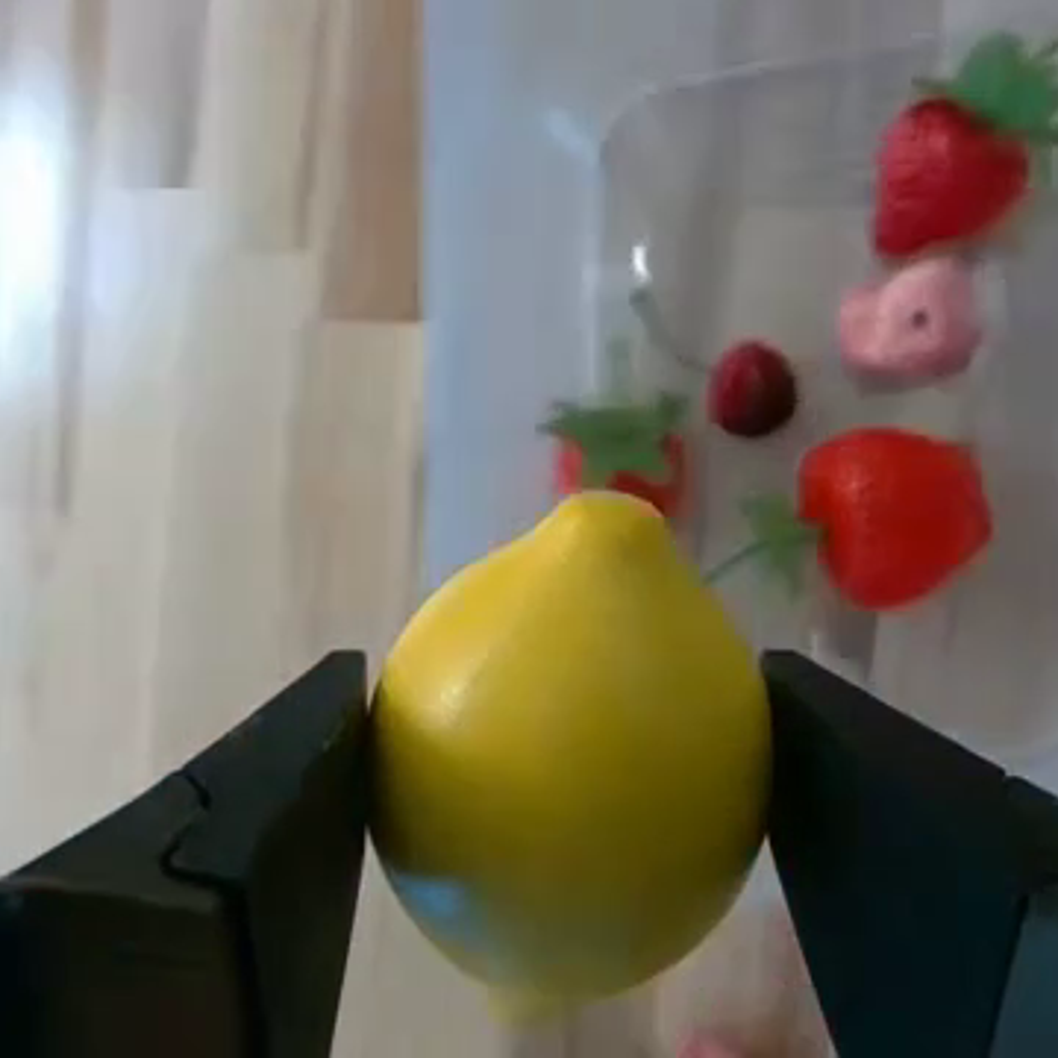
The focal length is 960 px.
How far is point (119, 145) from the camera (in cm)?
32.3
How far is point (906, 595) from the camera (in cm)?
21.5
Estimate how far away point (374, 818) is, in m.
0.096
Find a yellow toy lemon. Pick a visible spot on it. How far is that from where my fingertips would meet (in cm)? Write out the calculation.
Where the fingertips would meet: pixel (583, 704), depth ≈ 11.0 cm
Yellow toy lemon: pixel (568, 715), depth ≈ 8.6 cm
Ahead = object depth − fingertip depth = 8.6 − 11.0 = -2.4 cm
Right of the fingertips ≈ -0.4 cm
Down from the fingertips ≈ -0.3 cm
Distance = √(ahead² + right² + down²) = √((-2.4)² + (-0.4)² + (-0.3)²) = 2.5 cm
